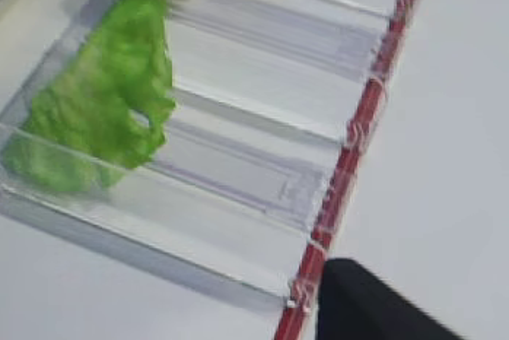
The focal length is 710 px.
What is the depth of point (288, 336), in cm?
32.3
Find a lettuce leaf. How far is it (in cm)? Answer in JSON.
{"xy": [108, 105], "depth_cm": 33.4}
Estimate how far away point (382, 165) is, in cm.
38.8
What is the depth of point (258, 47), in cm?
44.2
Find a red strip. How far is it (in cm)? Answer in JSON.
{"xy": [292, 321], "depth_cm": 32.8}
